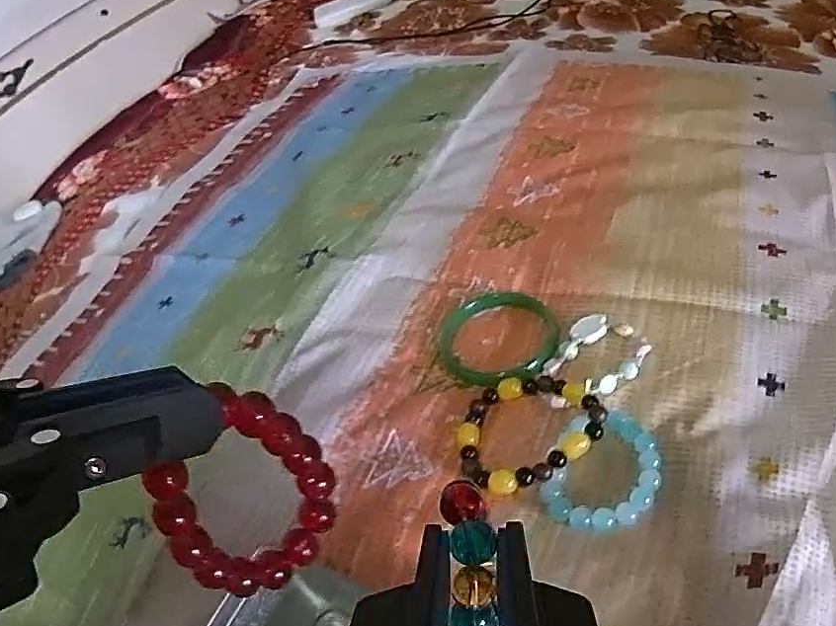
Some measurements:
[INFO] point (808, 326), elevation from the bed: 0.0 centimetres.
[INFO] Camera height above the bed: 25.9 centimetres.
